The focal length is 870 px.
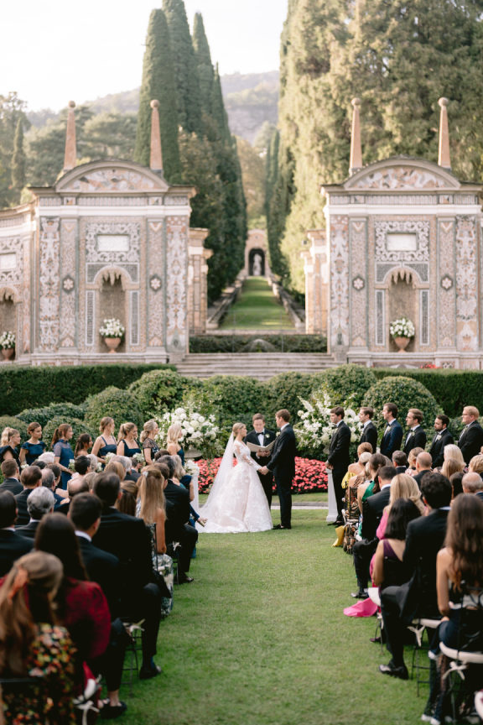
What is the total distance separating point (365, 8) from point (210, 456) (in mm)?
27150

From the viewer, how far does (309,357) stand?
2666cm

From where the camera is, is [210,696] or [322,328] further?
[322,328]

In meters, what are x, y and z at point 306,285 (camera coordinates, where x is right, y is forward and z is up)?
(2.71, 36.37, 3.20)

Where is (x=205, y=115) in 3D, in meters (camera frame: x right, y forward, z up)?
(-2.00, 47.96, 13.56)

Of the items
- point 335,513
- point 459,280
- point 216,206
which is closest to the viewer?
point 335,513

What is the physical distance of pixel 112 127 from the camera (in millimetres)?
60988

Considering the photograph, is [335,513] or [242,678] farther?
[335,513]

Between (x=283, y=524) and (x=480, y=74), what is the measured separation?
1052 inches

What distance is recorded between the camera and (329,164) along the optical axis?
3712cm

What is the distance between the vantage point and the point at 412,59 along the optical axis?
3520 centimetres

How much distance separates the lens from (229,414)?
775 inches

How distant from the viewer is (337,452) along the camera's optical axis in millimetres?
13173

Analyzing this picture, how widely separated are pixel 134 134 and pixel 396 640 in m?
59.5

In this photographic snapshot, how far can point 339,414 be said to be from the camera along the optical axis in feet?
43.6

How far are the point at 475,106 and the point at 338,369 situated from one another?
63.8ft

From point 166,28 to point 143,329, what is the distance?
52.7 feet

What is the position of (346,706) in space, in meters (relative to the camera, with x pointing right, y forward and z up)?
(0.69, 5.74, -2.26)

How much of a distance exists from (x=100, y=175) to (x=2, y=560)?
75.8ft

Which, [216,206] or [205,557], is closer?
[205,557]

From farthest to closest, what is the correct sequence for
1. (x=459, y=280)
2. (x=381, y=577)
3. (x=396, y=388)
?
(x=459, y=280)
(x=396, y=388)
(x=381, y=577)

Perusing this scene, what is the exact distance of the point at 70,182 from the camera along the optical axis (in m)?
27.2

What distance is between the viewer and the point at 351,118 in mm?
36180
